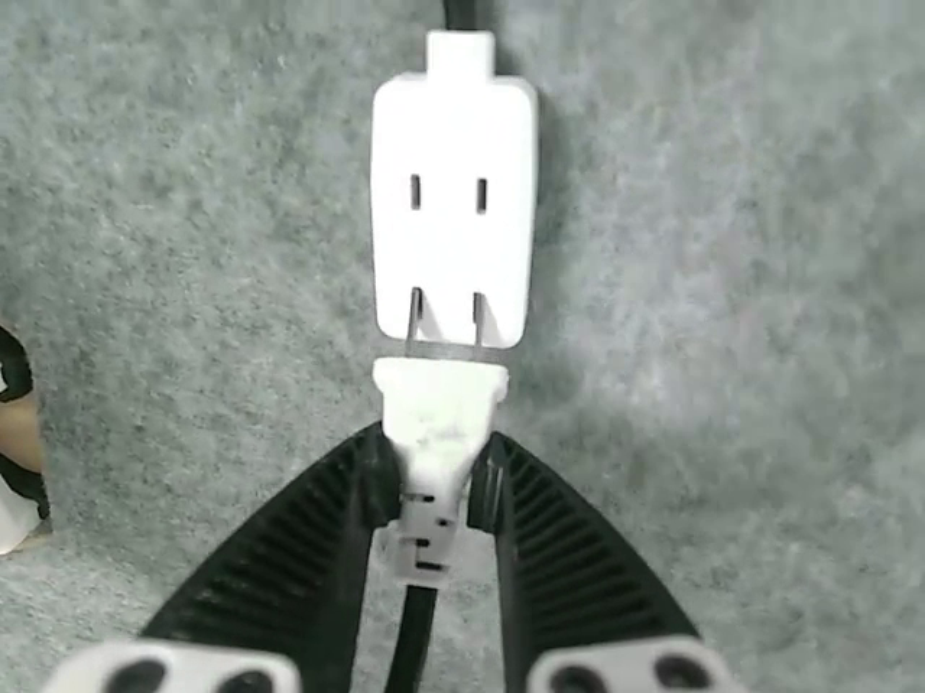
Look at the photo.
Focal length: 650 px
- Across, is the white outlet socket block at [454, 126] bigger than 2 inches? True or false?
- False.
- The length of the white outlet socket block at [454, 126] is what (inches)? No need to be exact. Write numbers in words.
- Two inches.
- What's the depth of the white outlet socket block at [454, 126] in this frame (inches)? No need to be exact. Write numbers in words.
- Five inches.
